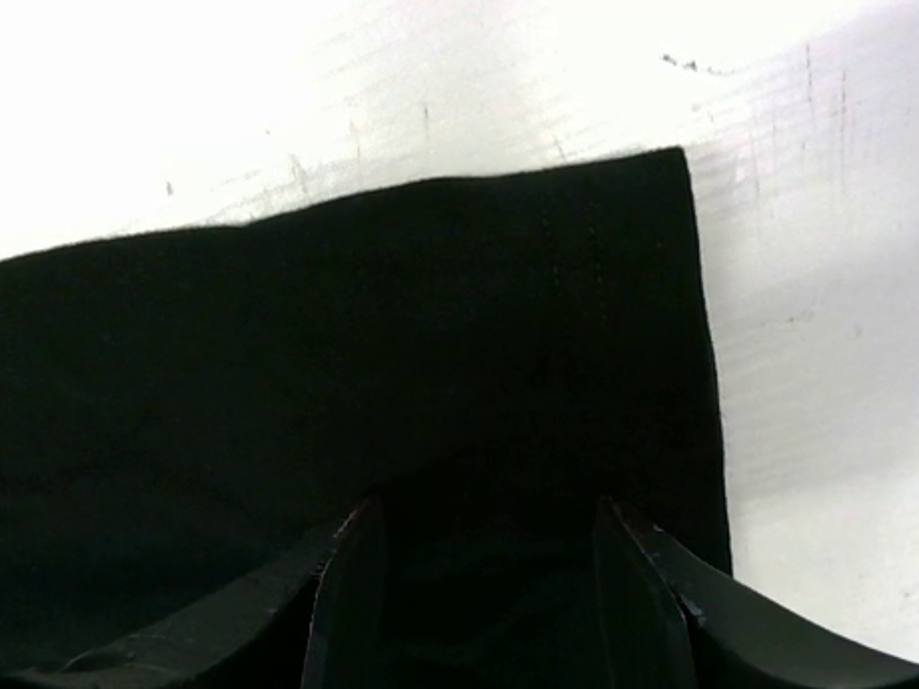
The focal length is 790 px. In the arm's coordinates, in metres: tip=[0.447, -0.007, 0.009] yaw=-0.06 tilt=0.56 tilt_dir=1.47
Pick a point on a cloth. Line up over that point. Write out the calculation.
Cloth: pixel (254, 370)
Spot straight below the gripper: (486, 498)
Error right in the image ≈ -0.043 m
Error up in the image ≈ 0.027 m
Image right, in the arm's axes = (cos(yaw), sin(yaw)) = (cos(-0.06), sin(-0.06)) = (0.998, -0.060)
Image up, in the arm's axes = (-sin(yaw), cos(yaw)) = (0.060, 0.998)
Move = error right × image right + error up × image up = -0.043 × (0.998, -0.060) + 0.027 × (0.060, 0.998) = (-0.041, 0.030) m
Goal = tip + move = (0.447, -0.007) + (-0.041, 0.030) = (0.406, 0.023) m
Length of the move = √((-0.041)² + 0.030²) = 0.051 m
Lined up to begin with (within 0.02 m)? 0.051 ≥ 0.02, so no
